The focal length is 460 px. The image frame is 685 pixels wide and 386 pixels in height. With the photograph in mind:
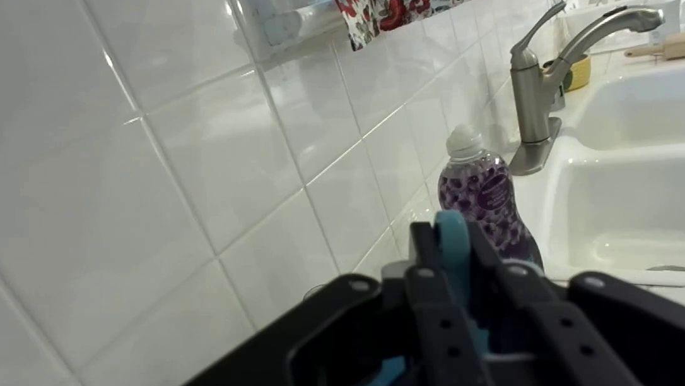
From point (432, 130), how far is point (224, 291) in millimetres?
396

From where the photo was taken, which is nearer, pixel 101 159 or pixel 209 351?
pixel 101 159

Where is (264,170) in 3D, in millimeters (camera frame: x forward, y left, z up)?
(389, 65, 19)

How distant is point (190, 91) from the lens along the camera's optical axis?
33.4 centimetres

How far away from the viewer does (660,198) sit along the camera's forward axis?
0.794 meters

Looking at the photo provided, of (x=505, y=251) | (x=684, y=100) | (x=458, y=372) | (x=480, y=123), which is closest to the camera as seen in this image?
(x=458, y=372)

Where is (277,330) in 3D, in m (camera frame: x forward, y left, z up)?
(0.103, 0.014, -0.030)

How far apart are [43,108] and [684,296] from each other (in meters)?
0.561

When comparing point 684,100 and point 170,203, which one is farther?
point 684,100

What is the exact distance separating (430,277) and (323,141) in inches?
13.39

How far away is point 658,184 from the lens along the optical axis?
78.7cm

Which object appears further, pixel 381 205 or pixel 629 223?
pixel 629 223

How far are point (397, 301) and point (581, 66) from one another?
1.204 meters

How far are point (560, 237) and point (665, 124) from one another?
1.842ft

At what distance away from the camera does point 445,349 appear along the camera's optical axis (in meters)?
0.088

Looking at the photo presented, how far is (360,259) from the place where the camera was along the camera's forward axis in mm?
497

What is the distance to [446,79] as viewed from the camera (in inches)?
27.15

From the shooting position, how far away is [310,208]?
43.5 cm

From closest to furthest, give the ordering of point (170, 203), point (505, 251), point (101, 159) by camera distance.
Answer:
point (101, 159) → point (170, 203) → point (505, 251)

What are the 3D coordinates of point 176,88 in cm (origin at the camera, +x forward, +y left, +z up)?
(32.5, 11.4, 7.2)

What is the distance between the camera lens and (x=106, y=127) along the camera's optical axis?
0.287 meters

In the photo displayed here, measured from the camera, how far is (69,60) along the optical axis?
272mm

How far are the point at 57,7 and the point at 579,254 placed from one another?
817 mm
